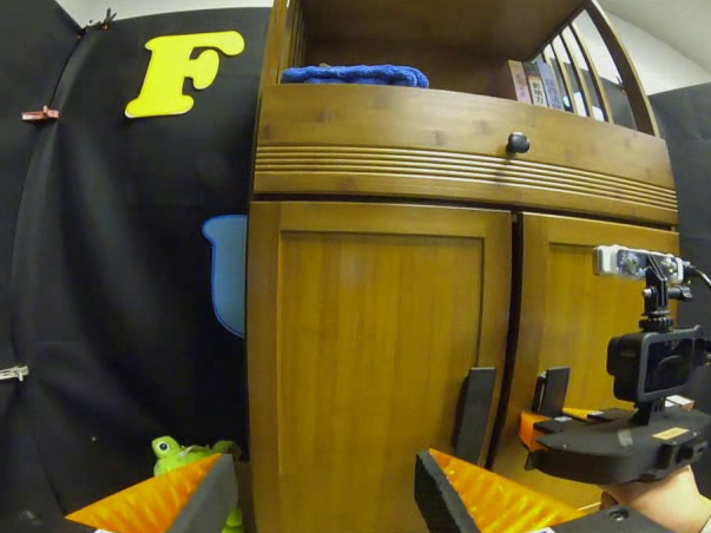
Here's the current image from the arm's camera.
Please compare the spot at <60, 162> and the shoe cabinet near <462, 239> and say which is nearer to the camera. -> Should be the shoe cabinet near <462, 239>.
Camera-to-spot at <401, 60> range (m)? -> 0.798 m or so.
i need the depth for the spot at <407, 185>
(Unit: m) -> Looks like 0.387 m.
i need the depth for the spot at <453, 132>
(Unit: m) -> Roughly 0.394 m from the viewpoint.
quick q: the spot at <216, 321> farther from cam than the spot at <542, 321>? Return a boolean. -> true
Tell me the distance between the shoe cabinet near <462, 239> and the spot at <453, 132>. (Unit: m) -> Just about 0.139 m.
